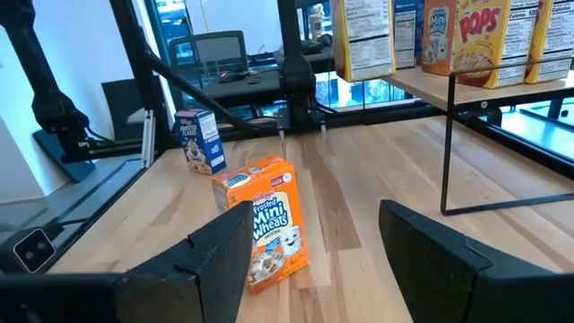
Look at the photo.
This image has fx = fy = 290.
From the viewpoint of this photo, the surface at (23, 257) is 35.0 centimeters away.
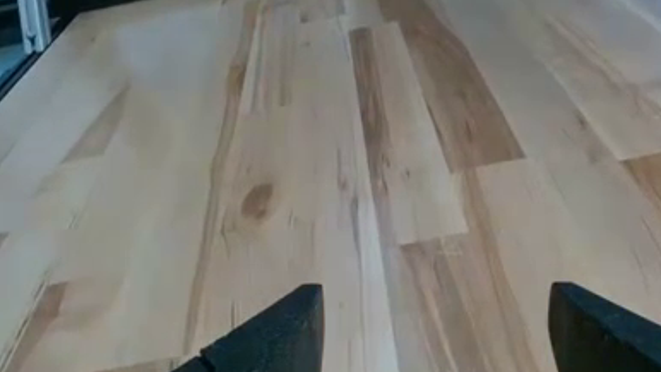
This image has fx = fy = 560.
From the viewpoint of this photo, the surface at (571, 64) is 37.1 centimeters away.
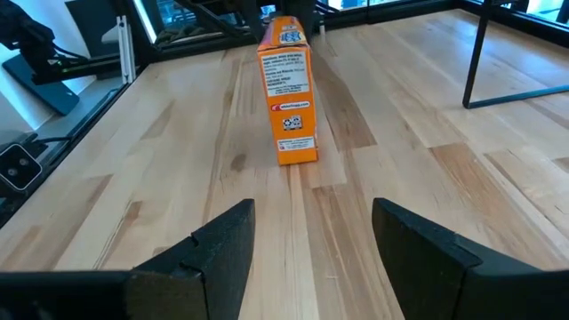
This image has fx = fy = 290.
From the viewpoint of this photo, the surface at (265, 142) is 34.9 centimeters away.
